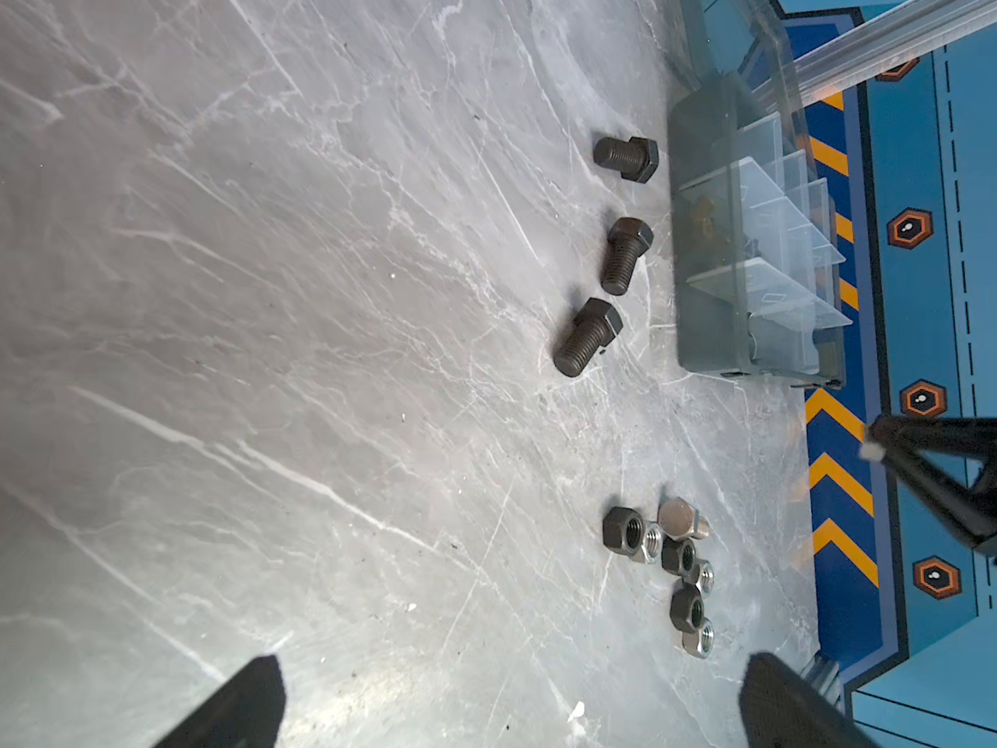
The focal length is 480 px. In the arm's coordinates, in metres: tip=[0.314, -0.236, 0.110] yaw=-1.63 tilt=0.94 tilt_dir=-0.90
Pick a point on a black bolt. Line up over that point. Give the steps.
Black bolt: pixel (596, 320)
Spot straight below the gripper: (305, 595)
Gap right in the image ≈ 0.140 m
Gap up in the image ≈ 0.111 m
Image right, in the arm's axes = (cos(yaw), sin(yaw)) = (cos(-1.63), sin(-1.63)) = (-0.059, -0.998)
Image up, in the arm's axes = (-sin(yaw), cos(yaw)) = (0.998, -0.059)
Move = gap right · image right + gap up · image up = 0.140 · (-0.059, -0.998) + 0.111 · (0.998, -0.059) = (0.103, -0.146) m
Target = tip + move = (0.314, -0.236) + (0.103, -0.146) = (0.417, -0.382) m
Length of the move = √(0.103² + (-0.146)²) = 0.179 m
Lined up before the move (within 0.02 m)? 0.179 ≥ 0.02, so no
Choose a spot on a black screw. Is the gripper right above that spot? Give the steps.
Black screw: pixel (629, 156)
Spot straight below the gripper: (305, 595)
Gap right in the image ≈ 0.179 m
Gap up in the image ≈ 0.215 m
Image right, in the arm's axes = (cos(yaw), sin(yaw)) = (cos(-1.63), sin(-1.63)) = (-0.059, -0.998)
Image up, in the arm's axes = (-sin(yaw), cos(yaw)) = (0.998, -0.059)
Move = gap right · image right + gap up · image up = 0.179 · (-0.059, -0.998) + 0.215 · (0.998, -0.059) = (0.204, -0.191) m
Target = tip + move = (0.314, -0.236) + (0.204, -0.191) = (0.518, -0.427) m
Length of the move = √(0.204² + (-0.191)²) = 0.279 m
Lined up (within 0.02 m)? 0.279 ≥ 0.02, so no
